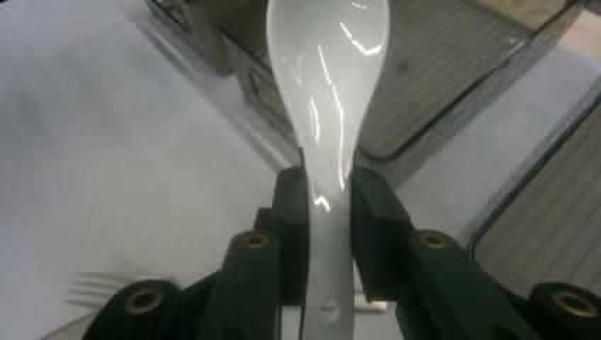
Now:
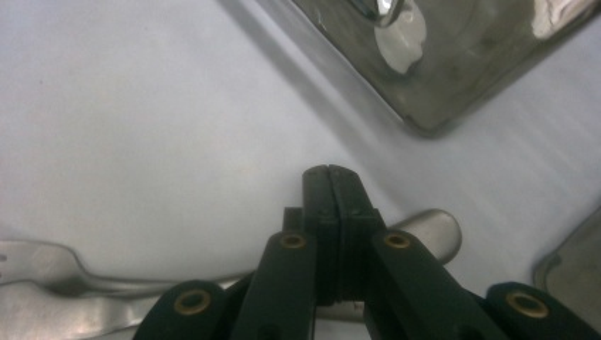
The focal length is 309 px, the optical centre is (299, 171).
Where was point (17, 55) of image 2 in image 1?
[145, 178]
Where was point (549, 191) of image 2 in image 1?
hidden
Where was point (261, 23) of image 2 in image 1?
[273, 154]
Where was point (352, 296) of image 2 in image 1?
on the gripper
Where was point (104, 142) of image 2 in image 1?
[191, 221]
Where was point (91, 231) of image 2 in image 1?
[185, 270]
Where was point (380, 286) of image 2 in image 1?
on the gripper
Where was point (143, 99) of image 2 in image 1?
[212, 198]
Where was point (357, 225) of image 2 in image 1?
on the gripper
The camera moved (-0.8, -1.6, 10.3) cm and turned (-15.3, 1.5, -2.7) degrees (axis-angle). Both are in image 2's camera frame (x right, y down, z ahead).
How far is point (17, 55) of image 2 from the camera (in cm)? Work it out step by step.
Same point in image 1: (145, 178)
Lens distortion: small
Without the rotation = (145, 178) rotated by (15.3, -1.5, 2.7) degrees = (131, 86)
Disparity in x = 131 - 17 = 114 px
Pixels from centre = 131 - 299 = -168 px
Depth = (focal length * move right - pixels from centre * move ahead) / disparity = (309 * (-0.8) - (-168) * 10.3) / 114 = (-247.2 - (-1730.4)) / 114 = 1483.2 / 114 = 13.0 cm
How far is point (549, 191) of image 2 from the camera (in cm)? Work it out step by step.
Same point in image 1: hidden, so can't triangulate
Depth by eye ~ 11.1 cm
